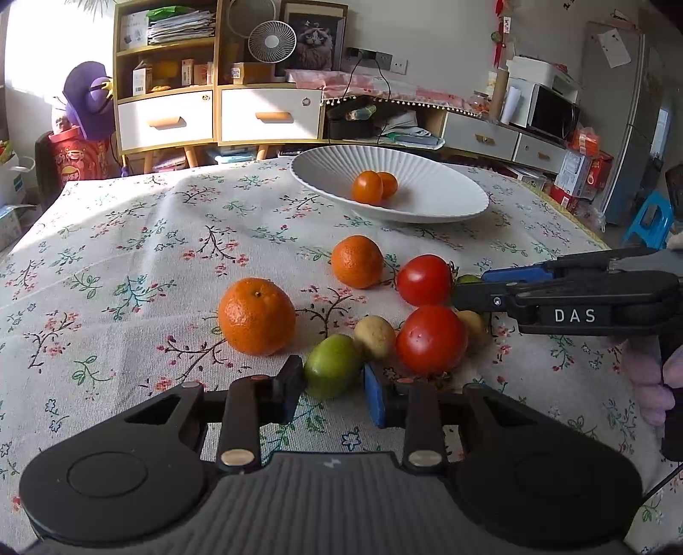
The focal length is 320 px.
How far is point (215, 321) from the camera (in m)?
0.180
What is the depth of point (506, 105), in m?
1.149
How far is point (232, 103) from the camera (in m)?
0.895
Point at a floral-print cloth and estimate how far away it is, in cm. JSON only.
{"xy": [112, 287], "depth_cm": 19.0}
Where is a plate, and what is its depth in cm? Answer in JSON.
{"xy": [435, 193], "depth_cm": 33.5}
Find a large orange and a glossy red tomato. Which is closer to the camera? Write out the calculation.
Large orange: pixel (257, 316), depth ~ 14.9 cm
Glossy red tomato: pixel (423, 282), depth ~ 19.4 cm
Comparison: 14.9 < 19.4
Closer: large orange
